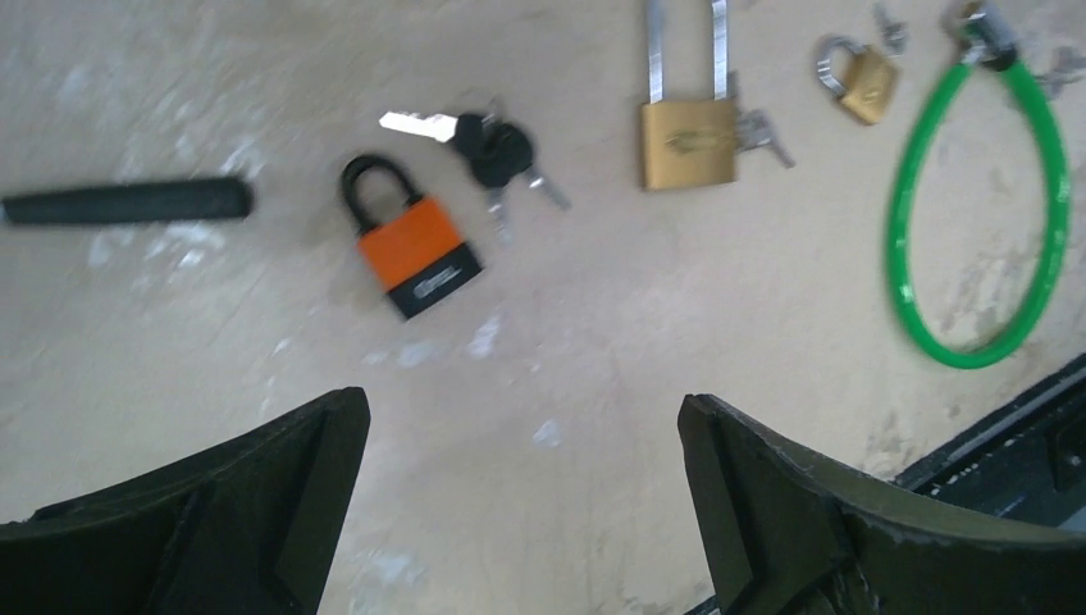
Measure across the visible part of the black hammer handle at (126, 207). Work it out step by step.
Physical size ≈ 1.6 cm
Endpoints: (125, 184), (128, 224)
Size in the image = √((128 - 125)² + (224 - 184)²) = 40 px
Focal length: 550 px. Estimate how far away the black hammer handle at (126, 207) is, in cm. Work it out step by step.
Distance = focal length · physical size / size in the image = 550 · 1.6 / 40 = 22.0 cm
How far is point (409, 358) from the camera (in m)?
0.281
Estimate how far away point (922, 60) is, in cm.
35.9
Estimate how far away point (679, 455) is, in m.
0.355
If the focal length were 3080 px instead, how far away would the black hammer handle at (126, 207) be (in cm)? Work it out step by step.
Distance = focal length · physical size / size in the image = 3080 · 1.6 / 40 = 123.2 cm
